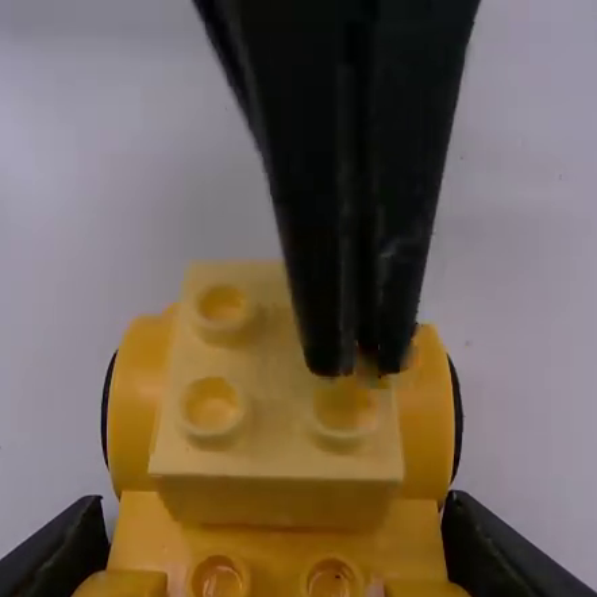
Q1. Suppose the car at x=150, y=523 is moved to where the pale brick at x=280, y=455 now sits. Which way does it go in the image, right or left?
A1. right

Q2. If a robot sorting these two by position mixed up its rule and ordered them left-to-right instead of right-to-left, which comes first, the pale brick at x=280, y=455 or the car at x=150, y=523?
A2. the car

